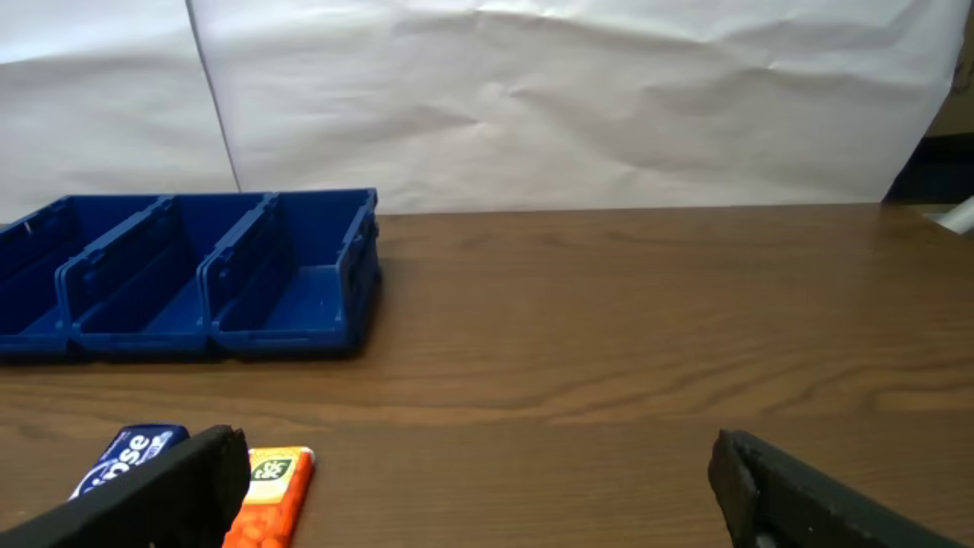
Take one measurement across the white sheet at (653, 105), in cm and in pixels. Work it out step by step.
Physical span ≈ 79.9 cm
Edges: (221, 105), (938, 105)
Span in pixels = 938 - 221 = 717 px
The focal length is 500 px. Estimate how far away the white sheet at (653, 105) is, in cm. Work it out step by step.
Depth = focal length × physical span / span in pixels = 500 × 79.9 / 717 = 55.7 cm
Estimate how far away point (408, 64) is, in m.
0.520
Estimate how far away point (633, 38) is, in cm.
51.1
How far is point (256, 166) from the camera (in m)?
0.573
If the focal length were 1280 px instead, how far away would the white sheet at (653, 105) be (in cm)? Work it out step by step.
Depth = focal length × physical span / span in pixels = 1280 × 79.9 / 717 = 142.6 cm
